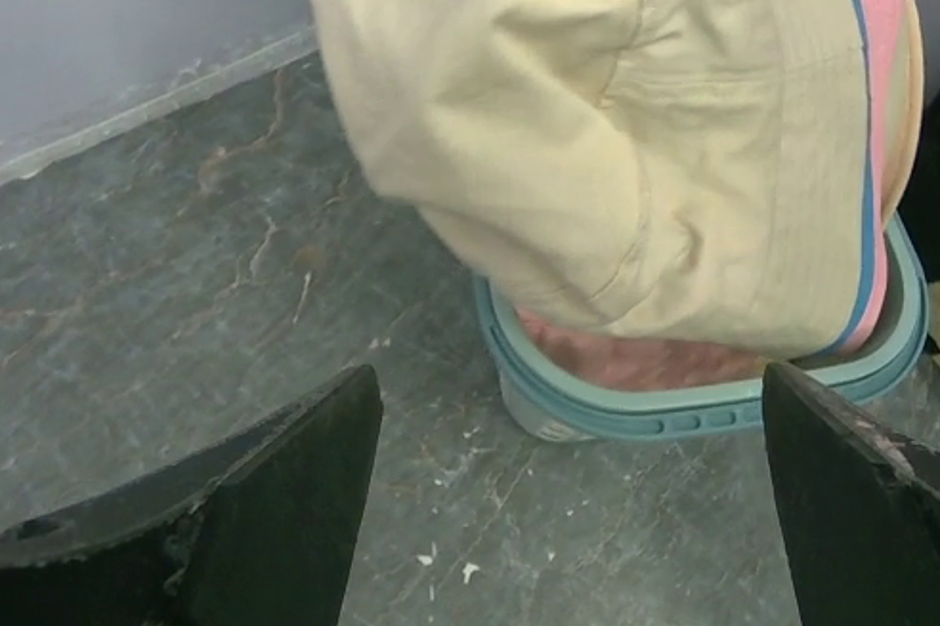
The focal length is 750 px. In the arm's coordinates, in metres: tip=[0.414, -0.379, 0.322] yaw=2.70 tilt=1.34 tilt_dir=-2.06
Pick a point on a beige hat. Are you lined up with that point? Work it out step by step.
Beige hat: pixel (591, 25)
Spot straight below the gripper: (479, 549)
Offset right in the image ≈ 0.010 m
Offset up in the image ≈ 0.109 m
Image right, in the arm's axes = (cos(yaw), sin(yaw)) = (cos(2.70), sin(2.70)) = (-0.904, 0.427)
Image up, in the arm's axes = (-sin(yaw), cos(yaw)) = (-0.427, -0.904)
Move = offset right · image right + offset up · image up = 0.010 · (-0.904, 0.427) + 0.109 · (-0.427, -0.904) = (-0.056, -0.094) m
Target = tip + move = (0.414, -0.379) + (-0.056, -0.094) = (0.358, -0.473) m
Length of the move = √((-0.056)² + (-0.094)²) = 0.109 m
Lined up (within 0.02 m)? 0.109 ≥ 0.02, so no
